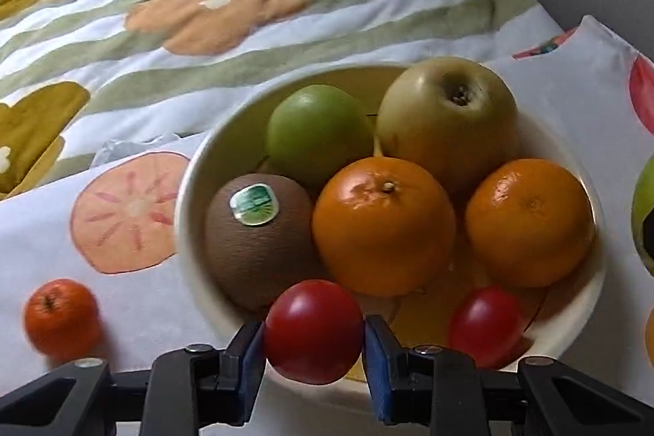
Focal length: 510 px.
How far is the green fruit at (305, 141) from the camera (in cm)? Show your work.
Physical size ≈ 5.1 cm
Edge pixels: (270, 164), (360, 105)
Size in the image = √((360 − 270)² + (164 − 105)²) = 108 px
Distance from the camera = focal length × physical size ÷ size in the image = 510 × 5.1 ÷ 108 = 24.1 cm
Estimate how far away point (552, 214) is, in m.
0.192
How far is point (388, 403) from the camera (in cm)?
10.5
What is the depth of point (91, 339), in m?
0.210
